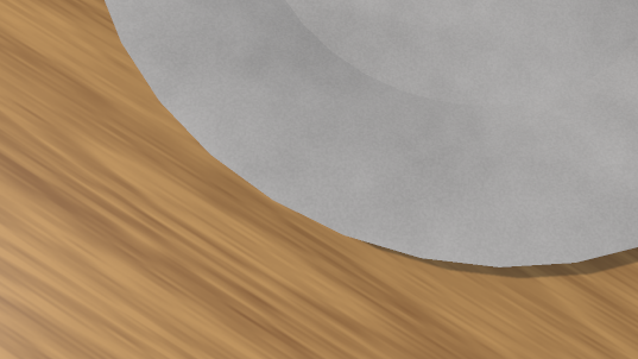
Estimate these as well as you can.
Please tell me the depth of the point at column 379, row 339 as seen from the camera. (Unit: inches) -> 6.9
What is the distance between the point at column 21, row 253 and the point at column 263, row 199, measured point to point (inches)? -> 2.7
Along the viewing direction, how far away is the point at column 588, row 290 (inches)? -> 7.2
